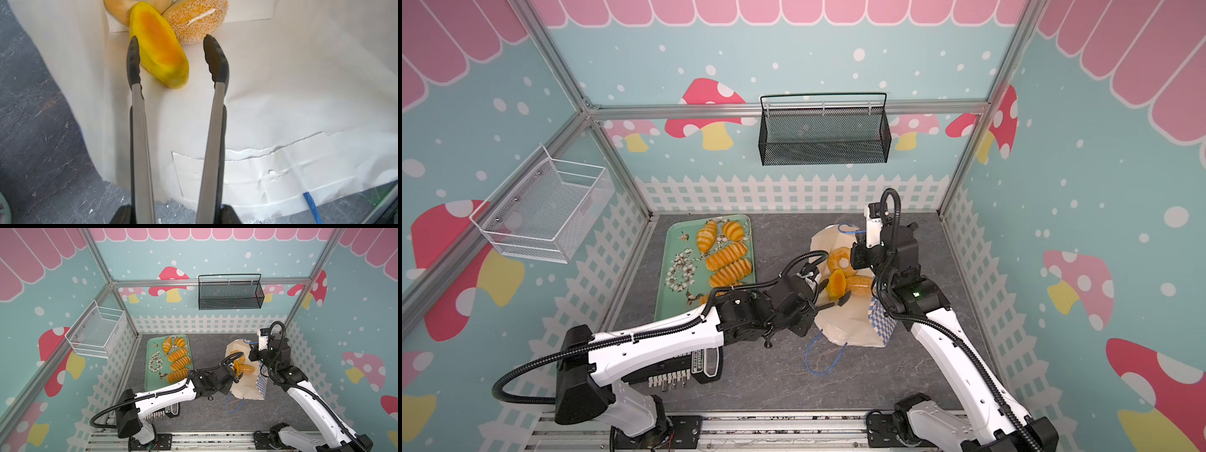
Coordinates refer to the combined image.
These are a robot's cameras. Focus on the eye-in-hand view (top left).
- the smooth yellow-orange loaf seen at [160, 45] left-right relation to gripper: left
- the seeded bagel seen at [197, 17] left-right relation to gripper: right
- remaining end effector advance to the smooth yellow-orange loaf seen at [160, 45]: 6.7 in
